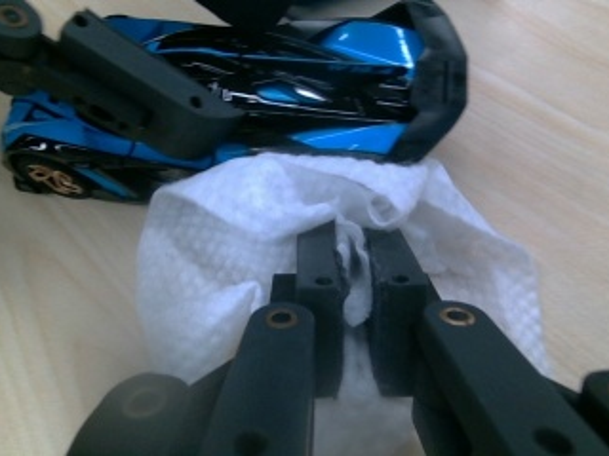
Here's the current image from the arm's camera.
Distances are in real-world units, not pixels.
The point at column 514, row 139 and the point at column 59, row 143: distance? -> 0.14 m
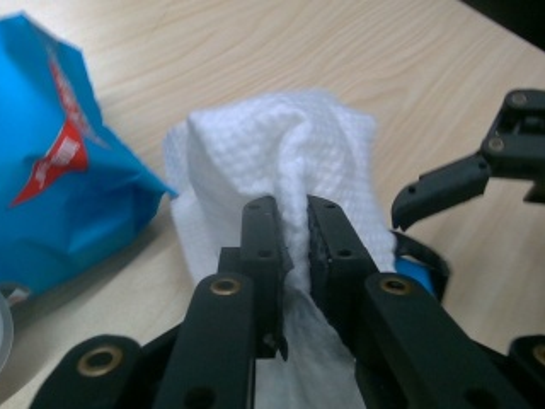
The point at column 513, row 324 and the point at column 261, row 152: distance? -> 0.19 m
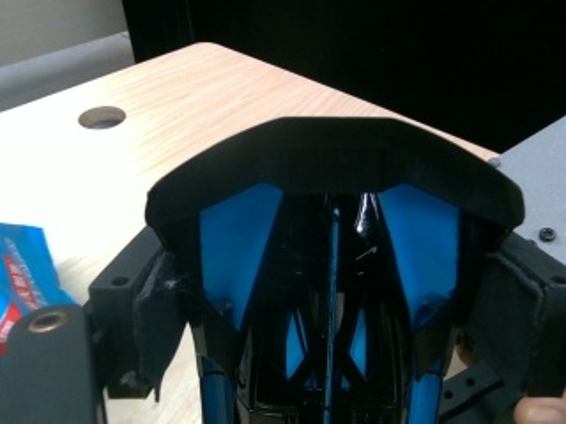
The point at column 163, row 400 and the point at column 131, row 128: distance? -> 0.29 m
